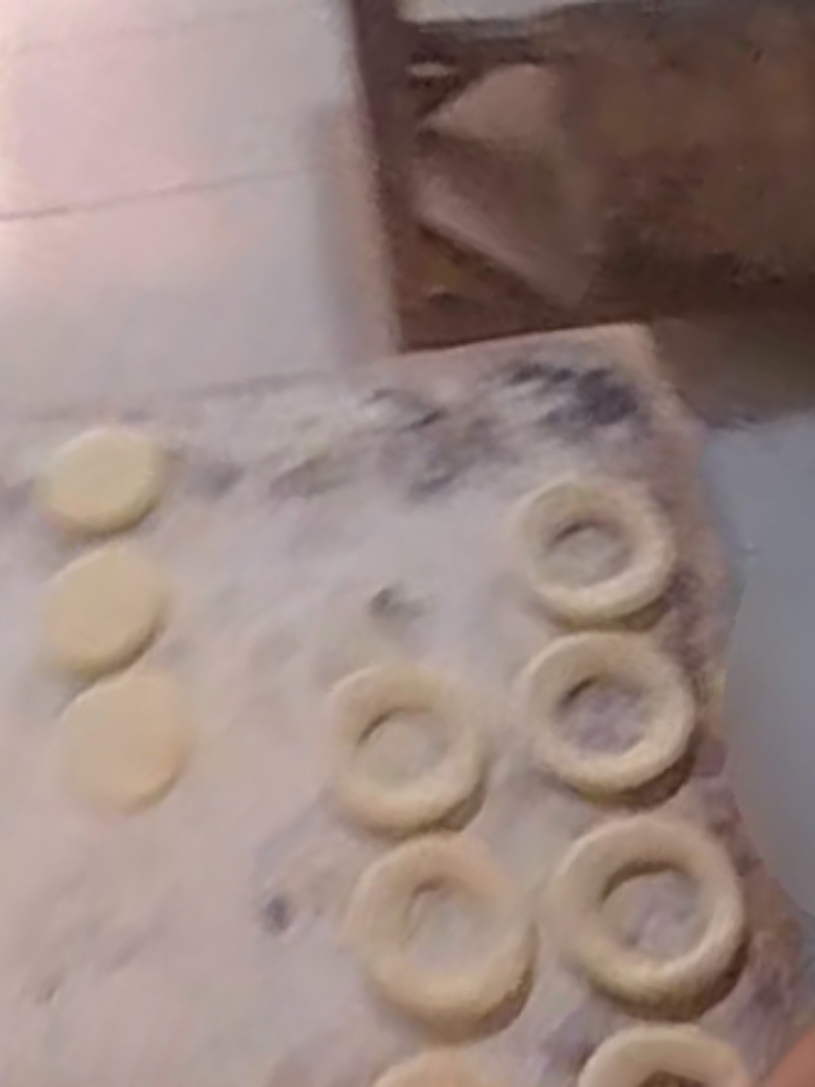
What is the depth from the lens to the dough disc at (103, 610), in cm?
66.3
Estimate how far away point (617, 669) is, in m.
0.630
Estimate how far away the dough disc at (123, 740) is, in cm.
63.3
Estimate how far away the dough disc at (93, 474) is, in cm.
70.6
